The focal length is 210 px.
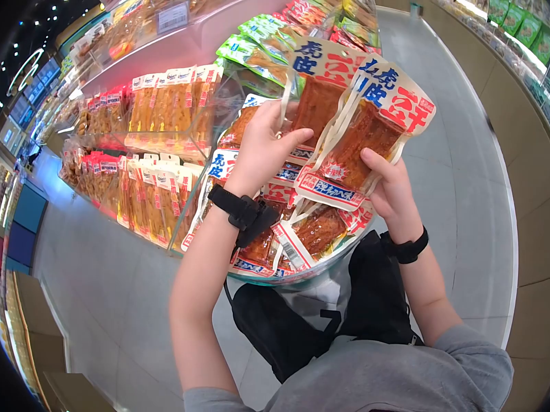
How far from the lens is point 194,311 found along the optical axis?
0.234 meters

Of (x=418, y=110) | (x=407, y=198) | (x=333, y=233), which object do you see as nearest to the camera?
(x=418, y=110)

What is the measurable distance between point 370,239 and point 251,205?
194 millimetres

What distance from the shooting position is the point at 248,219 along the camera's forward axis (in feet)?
0.803

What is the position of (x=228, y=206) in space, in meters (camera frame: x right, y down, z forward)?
(-0.051, 0.000, 0.227)

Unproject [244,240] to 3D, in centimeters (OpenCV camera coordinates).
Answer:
(-4.1, 4.6, 27.9)

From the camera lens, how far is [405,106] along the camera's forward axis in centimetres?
17.4

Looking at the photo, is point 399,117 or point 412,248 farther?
point 412,248

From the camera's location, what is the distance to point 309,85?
202 mm

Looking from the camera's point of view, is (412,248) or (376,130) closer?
(376,130)

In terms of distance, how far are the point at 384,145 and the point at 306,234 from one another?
17.6 cm

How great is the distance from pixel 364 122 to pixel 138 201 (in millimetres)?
453

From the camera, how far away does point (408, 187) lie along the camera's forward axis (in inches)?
8.71

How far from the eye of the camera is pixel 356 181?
24.3cm

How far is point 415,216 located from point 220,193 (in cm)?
24.6

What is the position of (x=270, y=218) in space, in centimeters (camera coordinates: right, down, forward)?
(-0.6, 1.6, 28.5)

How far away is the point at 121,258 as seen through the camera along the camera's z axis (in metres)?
0.960

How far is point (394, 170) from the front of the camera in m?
0.210

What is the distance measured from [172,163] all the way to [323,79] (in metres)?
0.325

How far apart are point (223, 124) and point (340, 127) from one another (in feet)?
0.908

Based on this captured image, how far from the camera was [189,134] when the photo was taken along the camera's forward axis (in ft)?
1.143

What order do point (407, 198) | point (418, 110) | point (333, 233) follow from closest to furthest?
point (418, 110), point (407, 198), point (333, 233)
